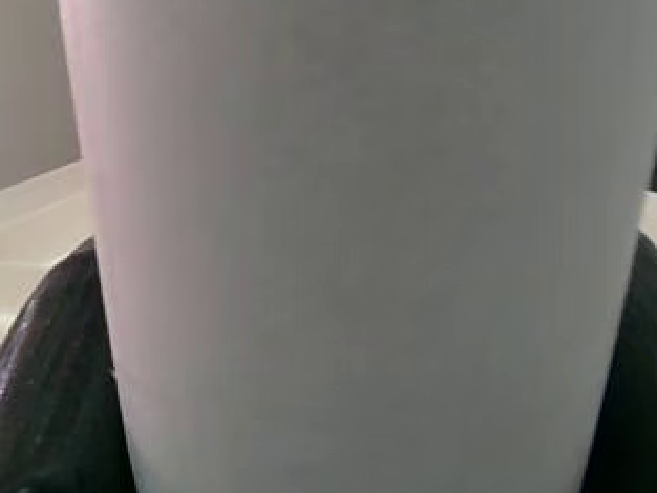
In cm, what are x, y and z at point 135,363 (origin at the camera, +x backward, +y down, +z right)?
(-5.8, 0.8, -1.3)

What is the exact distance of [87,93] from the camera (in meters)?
0.054

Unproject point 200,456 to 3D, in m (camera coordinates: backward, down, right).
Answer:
(-0.058, 0.014, -0.009)

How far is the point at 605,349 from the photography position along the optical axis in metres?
0.062

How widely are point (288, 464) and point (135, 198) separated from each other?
0.020 metres

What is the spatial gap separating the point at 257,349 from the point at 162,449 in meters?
0.012

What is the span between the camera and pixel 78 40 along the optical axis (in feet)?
0.175

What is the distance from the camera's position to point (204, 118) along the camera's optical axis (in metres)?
0.050

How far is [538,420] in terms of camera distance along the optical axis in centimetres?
5.9

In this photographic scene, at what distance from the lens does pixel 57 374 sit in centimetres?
6.3

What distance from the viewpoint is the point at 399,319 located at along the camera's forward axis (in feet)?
0.174

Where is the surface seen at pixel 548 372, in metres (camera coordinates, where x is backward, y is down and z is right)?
(-0.058, 0.008, 0.014)

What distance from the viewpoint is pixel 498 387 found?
0.056m

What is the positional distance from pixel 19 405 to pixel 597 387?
41 millimetres

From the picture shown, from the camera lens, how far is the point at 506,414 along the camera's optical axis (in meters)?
0.057

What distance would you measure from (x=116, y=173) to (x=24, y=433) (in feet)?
0.065
